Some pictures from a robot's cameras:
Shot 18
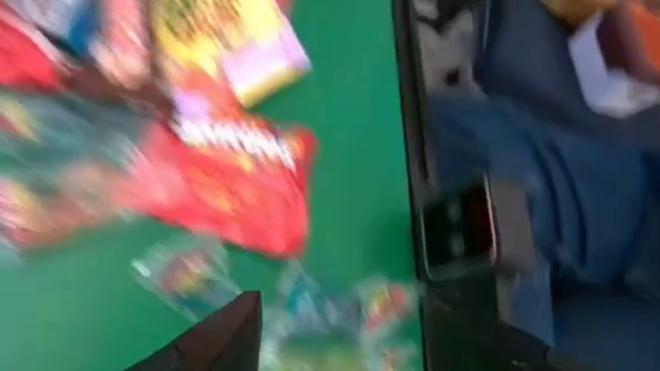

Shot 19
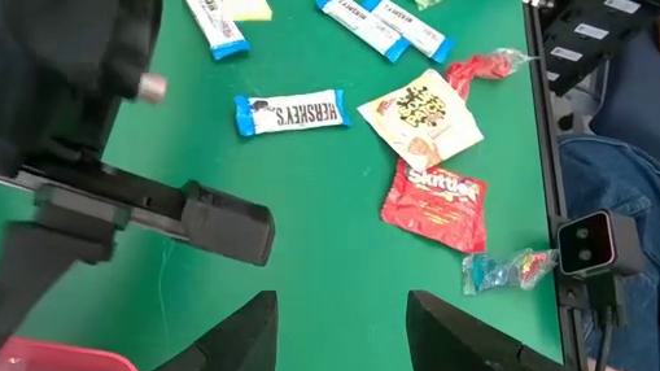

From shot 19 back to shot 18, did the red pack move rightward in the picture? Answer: no
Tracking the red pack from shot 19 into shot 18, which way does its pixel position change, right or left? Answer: left
